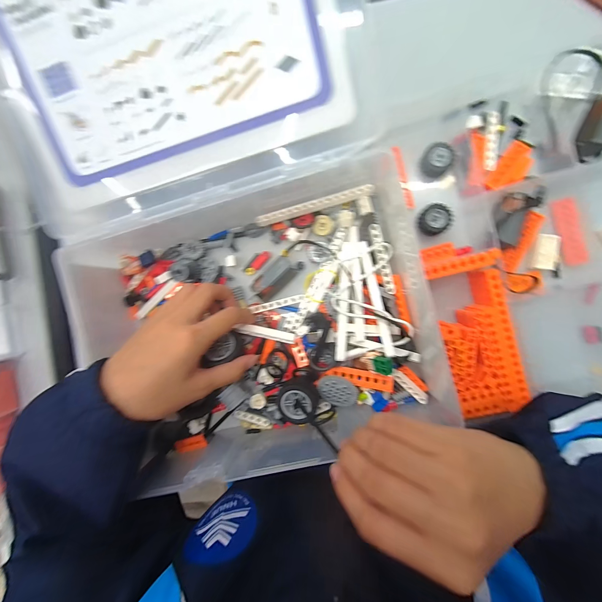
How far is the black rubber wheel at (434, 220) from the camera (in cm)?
26.0
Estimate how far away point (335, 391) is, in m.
0.262
